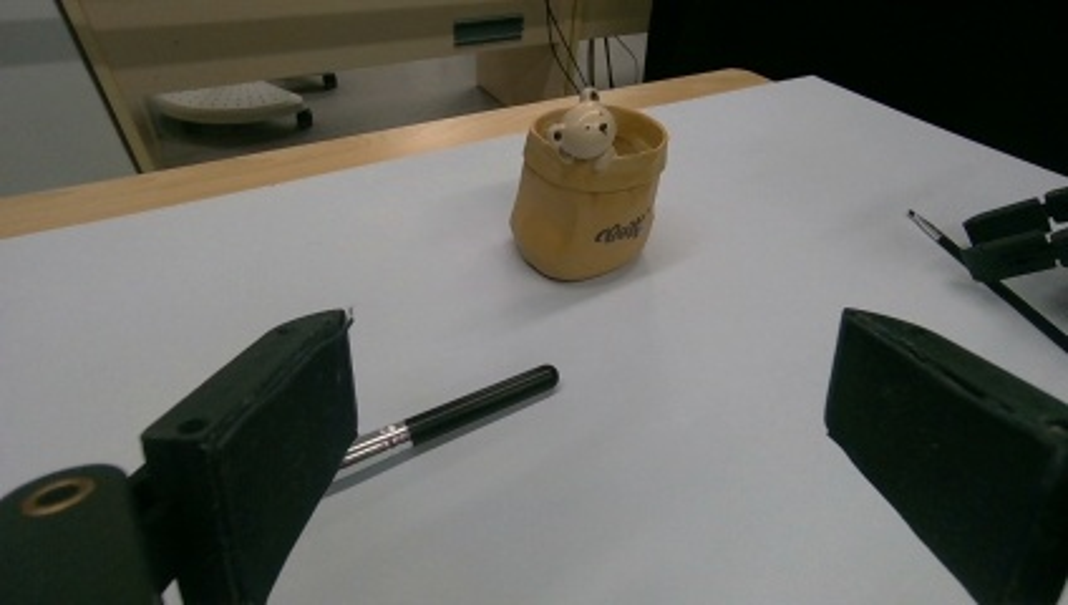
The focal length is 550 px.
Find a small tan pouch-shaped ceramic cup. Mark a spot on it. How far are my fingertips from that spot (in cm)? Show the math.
Where the fingertips would meet: pixel (581, 339), depth ~ 11.4 cm
Small tan pouch-shaped ceramic cup: pixel (583, 207), depth ~ 28.6 cm
Forward = object depth - fingertip depth = 28.6 - 11.4 = 17.2 cm
Right of the fingertips ~ 1.5 cm
Down from the fingertips ~ -5.7 cm
Straight-line distance = sqrt(forward**2 + right**2 + down**2) = sqrt(17.2**2 + 1.5**2 + (-5.7)**2) = 18.2 cm
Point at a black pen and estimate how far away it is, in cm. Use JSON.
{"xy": [464, 409], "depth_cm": 23.5}
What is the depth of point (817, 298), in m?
0.32
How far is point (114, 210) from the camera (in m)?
0.37
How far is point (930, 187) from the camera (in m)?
0.44
